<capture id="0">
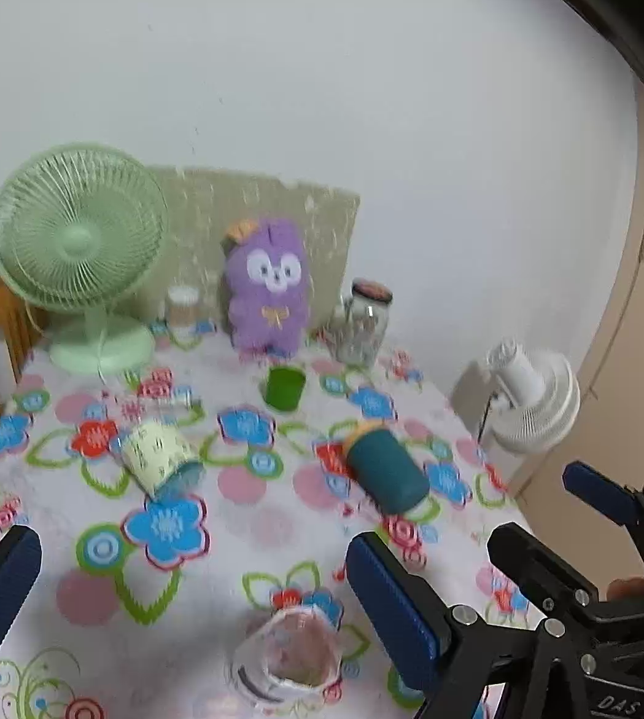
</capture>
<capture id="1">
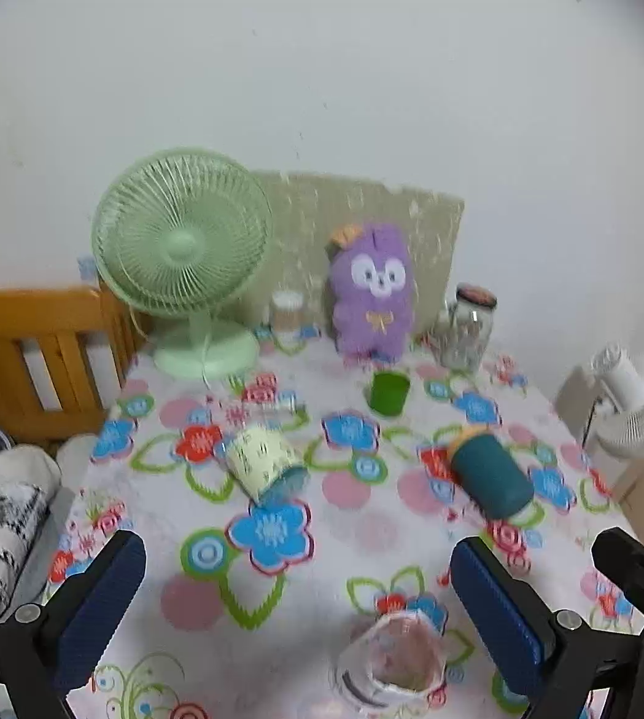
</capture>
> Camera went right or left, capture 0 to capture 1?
Left
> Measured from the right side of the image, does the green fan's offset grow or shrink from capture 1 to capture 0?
Grow
